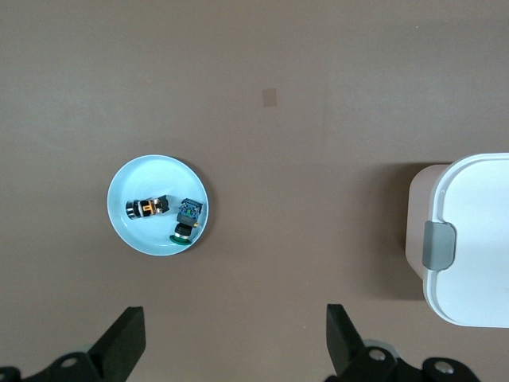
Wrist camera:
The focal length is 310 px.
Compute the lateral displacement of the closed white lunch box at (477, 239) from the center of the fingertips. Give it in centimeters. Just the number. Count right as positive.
+29.9
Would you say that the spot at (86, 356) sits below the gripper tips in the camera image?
yes
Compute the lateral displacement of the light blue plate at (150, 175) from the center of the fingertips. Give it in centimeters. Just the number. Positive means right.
-18.3
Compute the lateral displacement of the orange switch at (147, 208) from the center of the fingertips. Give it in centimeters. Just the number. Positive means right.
-18.0
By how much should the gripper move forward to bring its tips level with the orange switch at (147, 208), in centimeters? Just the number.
36.9
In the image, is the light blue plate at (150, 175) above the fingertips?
yes
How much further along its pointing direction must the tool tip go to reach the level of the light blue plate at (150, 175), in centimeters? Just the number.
40.0
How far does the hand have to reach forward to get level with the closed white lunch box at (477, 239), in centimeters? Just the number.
23.6
